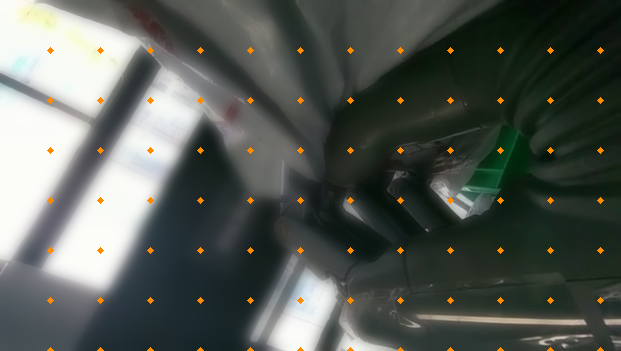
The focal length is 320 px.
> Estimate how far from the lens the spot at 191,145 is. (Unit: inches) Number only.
11.5
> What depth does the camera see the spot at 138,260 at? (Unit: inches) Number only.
10.9
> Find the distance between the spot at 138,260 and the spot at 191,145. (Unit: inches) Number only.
4.4
